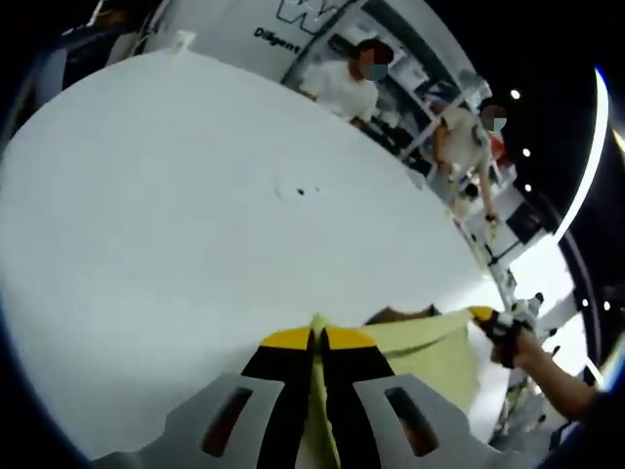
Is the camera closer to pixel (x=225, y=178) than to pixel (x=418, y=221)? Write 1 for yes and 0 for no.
1
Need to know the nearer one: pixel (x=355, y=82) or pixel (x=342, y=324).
Pixel (x=342, y=324).
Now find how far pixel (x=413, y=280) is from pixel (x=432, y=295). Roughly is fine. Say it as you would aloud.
Six centimetres.
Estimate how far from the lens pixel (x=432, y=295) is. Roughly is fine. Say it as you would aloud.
Thirty-three centimetres.
